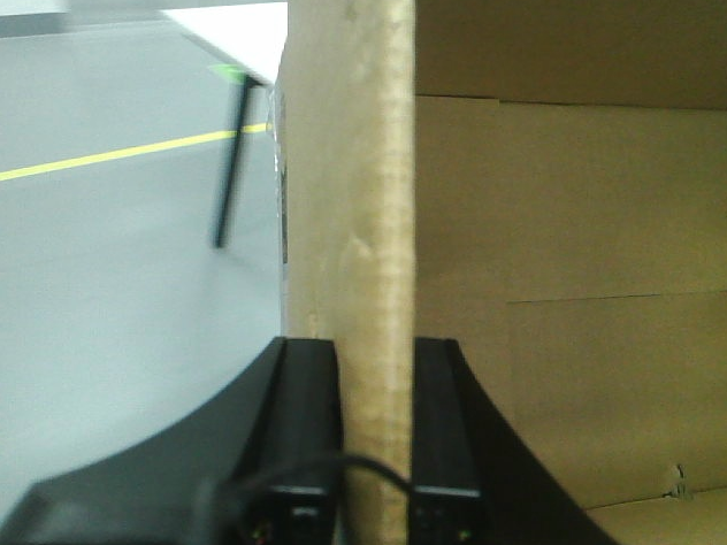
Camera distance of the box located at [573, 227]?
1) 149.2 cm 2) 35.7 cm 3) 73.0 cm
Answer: 2) 35.7 cm
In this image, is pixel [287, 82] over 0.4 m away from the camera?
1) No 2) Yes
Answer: 1) No
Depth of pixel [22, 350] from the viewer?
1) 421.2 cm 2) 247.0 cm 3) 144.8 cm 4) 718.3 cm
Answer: 3) 144.8 cm
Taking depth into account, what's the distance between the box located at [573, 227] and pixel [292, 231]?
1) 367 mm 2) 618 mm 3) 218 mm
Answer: 3) 218 mm
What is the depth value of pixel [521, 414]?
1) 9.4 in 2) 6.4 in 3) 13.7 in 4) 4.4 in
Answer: 3) 13.7 in
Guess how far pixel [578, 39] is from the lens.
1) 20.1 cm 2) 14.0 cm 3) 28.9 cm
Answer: 3) 28.9 cm
